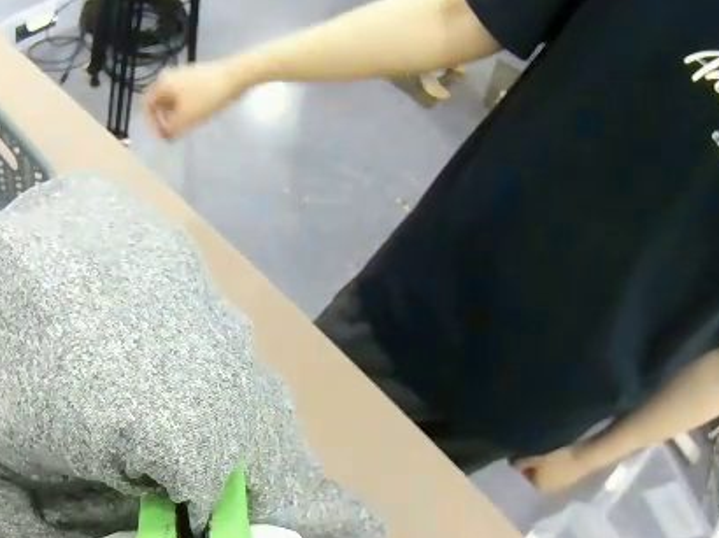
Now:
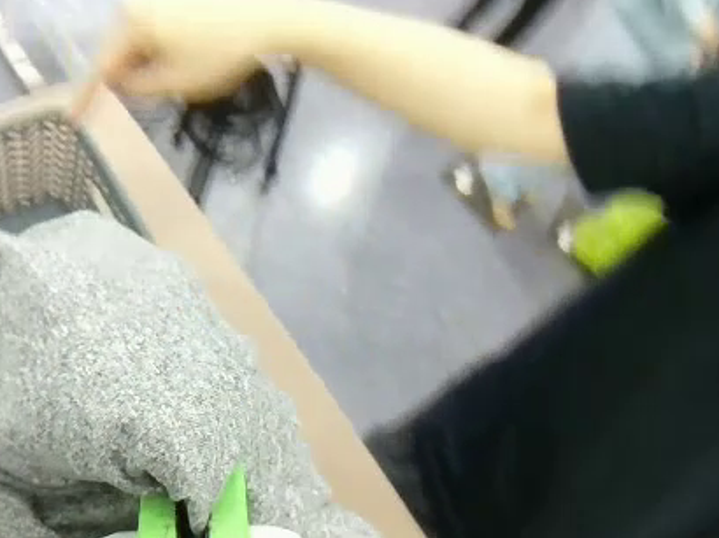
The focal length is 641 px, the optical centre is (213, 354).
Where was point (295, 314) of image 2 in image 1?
[243, 224]
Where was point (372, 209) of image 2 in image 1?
[303, 109]
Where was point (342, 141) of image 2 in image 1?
[262, 49]
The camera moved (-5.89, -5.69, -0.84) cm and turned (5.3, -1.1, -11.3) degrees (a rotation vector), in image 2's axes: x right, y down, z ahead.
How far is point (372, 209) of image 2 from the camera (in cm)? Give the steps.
Match in image 1: (303, 109)
Lens distortion: too large to triangulate
Estimated depth ≈ 193.8 cm
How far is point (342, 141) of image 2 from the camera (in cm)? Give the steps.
Match in image 1: (262, 49)
Lens distortion: too large to triangulate
Estimated depth ≈ 204.4 cm
